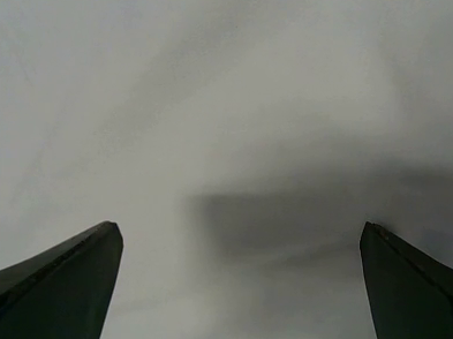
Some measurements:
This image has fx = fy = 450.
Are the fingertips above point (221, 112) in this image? No.
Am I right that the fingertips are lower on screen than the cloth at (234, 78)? Yes.
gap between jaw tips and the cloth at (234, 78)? The gap is 5.2 centimetres.
